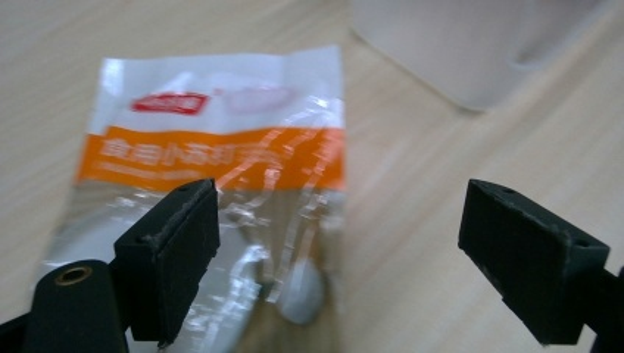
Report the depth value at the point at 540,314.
around 6.9 cm

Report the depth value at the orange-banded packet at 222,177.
around 16.9 cm

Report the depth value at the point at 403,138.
around 21.0 cm

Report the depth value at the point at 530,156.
around 20.4 cm

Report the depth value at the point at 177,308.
around 6.9 cm

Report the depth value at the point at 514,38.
around 15.7 cm

